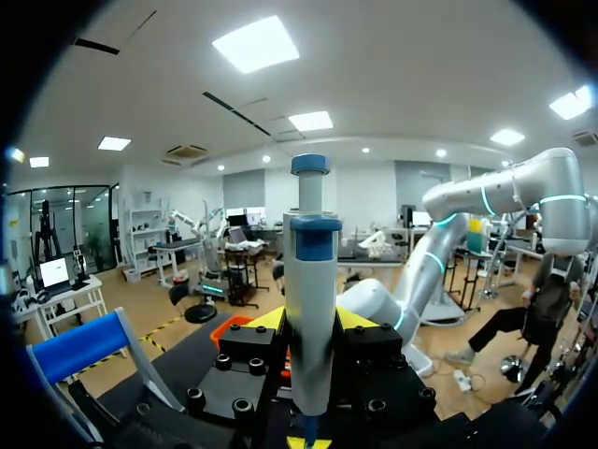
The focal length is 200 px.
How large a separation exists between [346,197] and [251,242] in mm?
3233

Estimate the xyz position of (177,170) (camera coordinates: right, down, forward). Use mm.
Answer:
(-3504, -1702, 4297)

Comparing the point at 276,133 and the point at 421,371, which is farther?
the point at 276,133

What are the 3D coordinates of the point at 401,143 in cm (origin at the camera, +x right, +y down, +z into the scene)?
(186.0, -181.7, 338.2)

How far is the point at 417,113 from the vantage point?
2.205 meters

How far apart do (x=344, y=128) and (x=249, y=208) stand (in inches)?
144.86

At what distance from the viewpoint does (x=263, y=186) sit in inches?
218.40

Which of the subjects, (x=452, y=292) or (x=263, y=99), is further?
(x=452, y=292)

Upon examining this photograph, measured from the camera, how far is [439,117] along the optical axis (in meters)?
2.131

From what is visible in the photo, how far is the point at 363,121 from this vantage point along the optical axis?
2.741 meters

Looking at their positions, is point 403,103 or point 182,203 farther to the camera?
point 182,203

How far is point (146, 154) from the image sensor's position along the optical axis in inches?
111.73

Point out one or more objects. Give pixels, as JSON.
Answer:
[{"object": "blue plunger", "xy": [314, 245]}]

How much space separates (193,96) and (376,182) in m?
4.536

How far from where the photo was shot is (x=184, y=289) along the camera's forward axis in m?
1.591

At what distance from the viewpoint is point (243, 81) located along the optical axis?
1583 mm

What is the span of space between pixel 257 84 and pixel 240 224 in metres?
4.355

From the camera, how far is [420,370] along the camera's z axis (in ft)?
2.764
